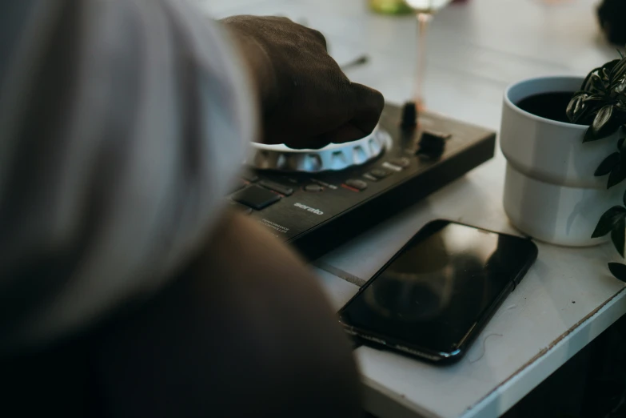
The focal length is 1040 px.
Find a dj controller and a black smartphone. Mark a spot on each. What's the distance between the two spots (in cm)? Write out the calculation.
Dj controller: pixel (356, 178), depth: about 76.9 cm
Black smartphone: pixel (438, 290), depth: about 66.1 cm
Offset across the image: about 8.8 cm
Depth offset = 76.9 - 66.1 = 10.8 cm
Distance = sqrt(offset across the image^2 + depth offset^2) = sqrt(8.8^2 + 10.8^2) = 13.9 cm
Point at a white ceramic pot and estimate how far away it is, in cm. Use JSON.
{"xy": [552, 170], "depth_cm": 70.7}
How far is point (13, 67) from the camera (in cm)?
42.6
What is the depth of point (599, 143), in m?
0.687
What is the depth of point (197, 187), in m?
0.440
